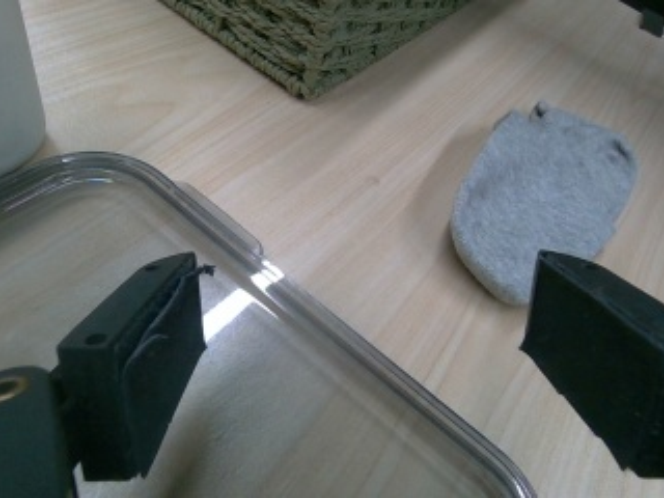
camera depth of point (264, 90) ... 21.4 cm
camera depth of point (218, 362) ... 13.6 cm
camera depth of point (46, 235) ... 14.3 cm
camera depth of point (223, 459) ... 12.1 cm
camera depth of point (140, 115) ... 18.5 cm
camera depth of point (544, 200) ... 21.8 cm
